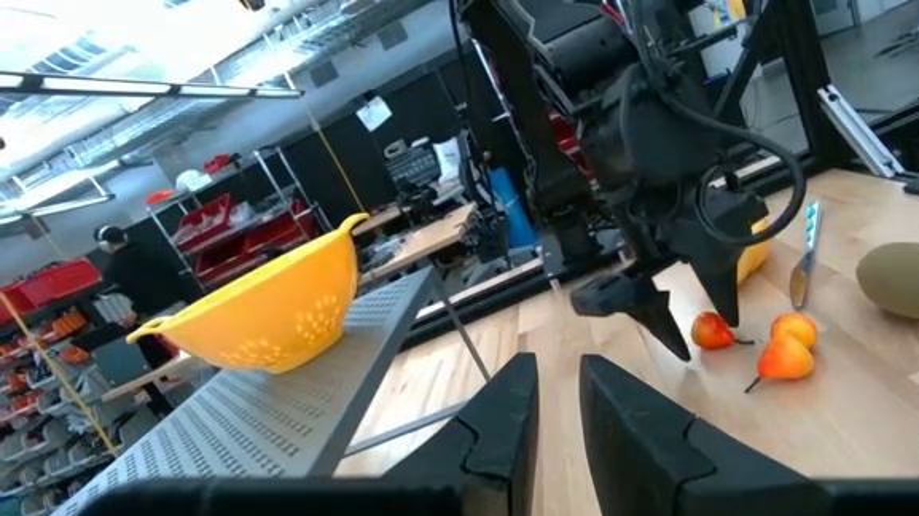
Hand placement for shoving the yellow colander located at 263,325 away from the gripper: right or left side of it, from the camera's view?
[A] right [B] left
A

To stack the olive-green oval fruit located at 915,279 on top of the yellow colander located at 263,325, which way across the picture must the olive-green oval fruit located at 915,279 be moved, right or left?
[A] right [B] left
B

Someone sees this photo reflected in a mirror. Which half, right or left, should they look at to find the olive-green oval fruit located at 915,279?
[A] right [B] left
B

